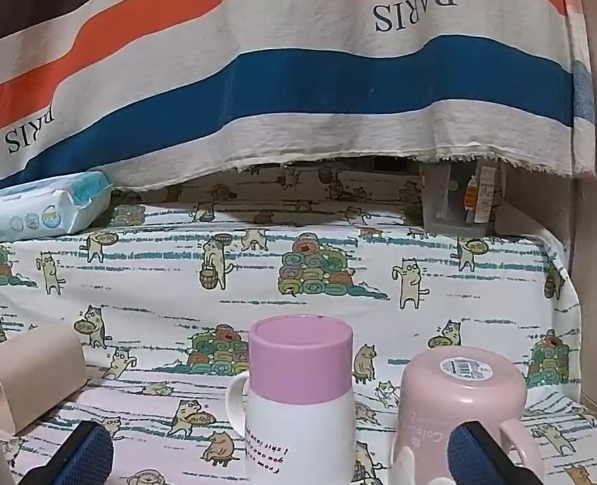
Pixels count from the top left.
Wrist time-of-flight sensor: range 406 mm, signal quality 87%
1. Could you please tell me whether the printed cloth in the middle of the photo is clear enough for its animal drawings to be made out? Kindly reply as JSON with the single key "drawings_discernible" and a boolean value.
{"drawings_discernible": true}
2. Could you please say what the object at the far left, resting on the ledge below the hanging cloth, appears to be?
A pack of wipes.
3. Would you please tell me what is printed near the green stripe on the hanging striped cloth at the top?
The stripe is blue; "PARIS" is printed nearby.
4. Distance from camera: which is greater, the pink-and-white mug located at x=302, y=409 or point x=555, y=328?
Point x=555, y=328
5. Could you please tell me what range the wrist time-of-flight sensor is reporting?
406 mm
